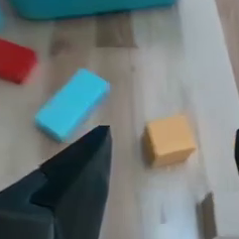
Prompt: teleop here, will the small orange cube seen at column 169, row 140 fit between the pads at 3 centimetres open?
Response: no

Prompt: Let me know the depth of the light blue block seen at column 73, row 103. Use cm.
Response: 26.3 centimetres

